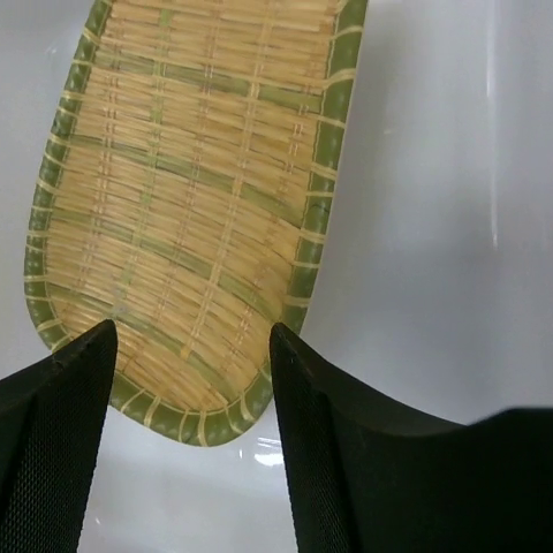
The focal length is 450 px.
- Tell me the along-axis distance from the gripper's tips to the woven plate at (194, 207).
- Close to 0.09 m.
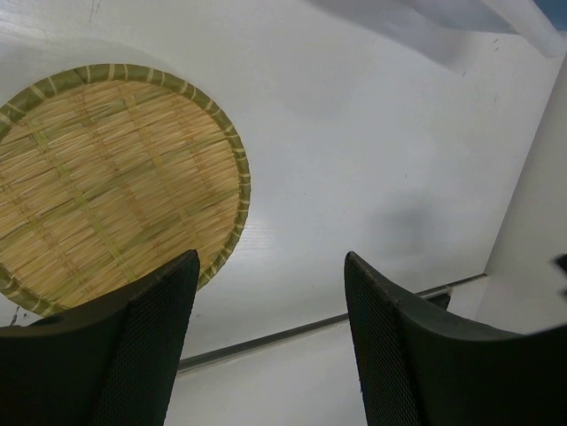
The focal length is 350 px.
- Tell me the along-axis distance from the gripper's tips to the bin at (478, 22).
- Close to 0.28 m.
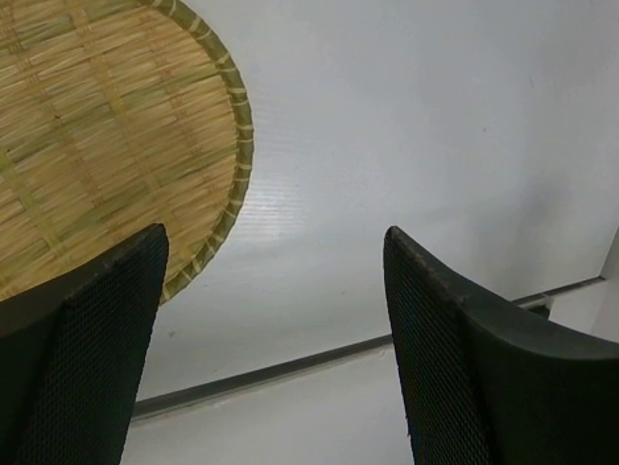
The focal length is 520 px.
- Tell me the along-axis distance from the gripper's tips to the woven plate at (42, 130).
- Close to 0.08 m.
